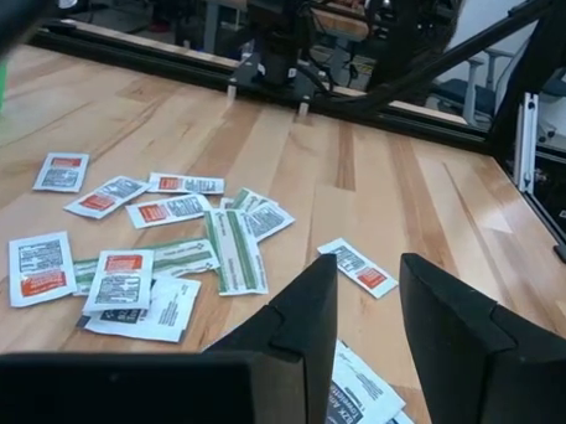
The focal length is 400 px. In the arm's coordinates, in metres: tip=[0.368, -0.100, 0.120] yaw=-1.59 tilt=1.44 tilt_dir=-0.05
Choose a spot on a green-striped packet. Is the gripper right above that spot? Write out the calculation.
Green-striped packet: pixel (242, 270)
Going straight down, the gripper lands: below the picture
Error right in the picture ~ -0.053 m
Error up in the picture ~ 0.142 m
Picture right, in the arm's axes = (cos(yaw), sin(yaw)) = (cos(-1.59), sin(-1.59)) = (-0.019, -1.000)
Picture up, in the arm's axes = (-sin(yaw), cos(yaw)) = (1.000, -0.019)
Move = error right * picture right + error up * picture up = -0.053 * (-0.019, -1.000) + 0.142 * (1.000, -0.019) = (0.143, 0.050) m
New position = tip + move = (0.368, -0.100) + (0.143, 0.050) = (0.511, -0.050) m
Length of the move = sqrt(0.143**2 + 0.050**2) = 0.151 m
Lined up (within 0.02 m)? 0.151 >= 0.02, so no
